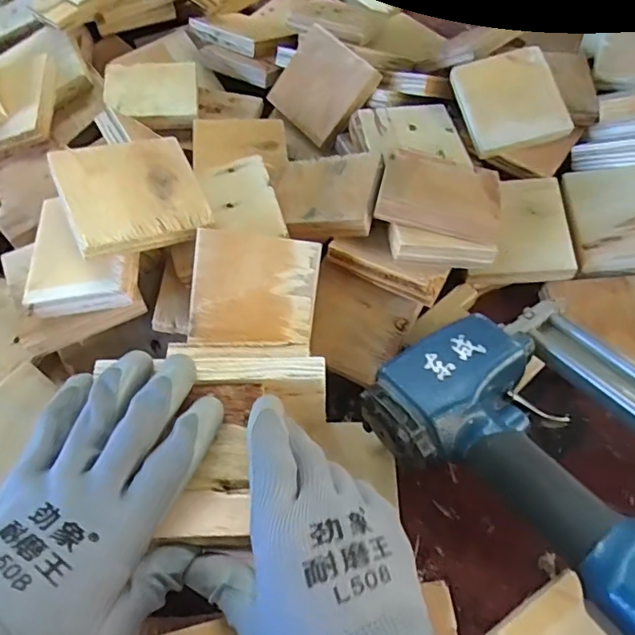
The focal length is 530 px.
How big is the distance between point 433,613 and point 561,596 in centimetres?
7.8

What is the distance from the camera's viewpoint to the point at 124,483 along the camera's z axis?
269mm

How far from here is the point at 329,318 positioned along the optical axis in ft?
1.308

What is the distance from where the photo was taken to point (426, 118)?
476 millimetres

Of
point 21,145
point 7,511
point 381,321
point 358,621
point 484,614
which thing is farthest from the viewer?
point 21,145

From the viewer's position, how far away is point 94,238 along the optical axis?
33.2 centimetres

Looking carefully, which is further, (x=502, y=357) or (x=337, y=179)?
(x=337, y=179)

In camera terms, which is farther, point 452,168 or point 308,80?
point 308,80

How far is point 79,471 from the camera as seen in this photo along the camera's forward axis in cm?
27.2

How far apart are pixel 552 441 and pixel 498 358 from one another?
0.333ft

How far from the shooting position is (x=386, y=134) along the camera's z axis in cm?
46.0

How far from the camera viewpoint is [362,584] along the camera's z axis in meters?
0.229

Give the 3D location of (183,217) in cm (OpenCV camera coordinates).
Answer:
(-9.2, -6.9, 36.3)

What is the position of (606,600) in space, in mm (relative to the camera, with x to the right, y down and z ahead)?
(141, 138, 257)

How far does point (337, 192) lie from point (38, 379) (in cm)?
25.4

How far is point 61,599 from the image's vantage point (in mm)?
228

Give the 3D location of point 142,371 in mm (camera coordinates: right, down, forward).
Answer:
(-104, 32, 314)

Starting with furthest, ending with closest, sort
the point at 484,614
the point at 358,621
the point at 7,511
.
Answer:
the point at 484,614 > the point at 7,511 > the point at 358,621

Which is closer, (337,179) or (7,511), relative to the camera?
(7,511)

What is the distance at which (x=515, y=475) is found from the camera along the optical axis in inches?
11.94

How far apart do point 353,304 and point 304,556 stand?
211 millimetres

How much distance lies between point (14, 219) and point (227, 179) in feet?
0.567

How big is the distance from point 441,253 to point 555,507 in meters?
0.179
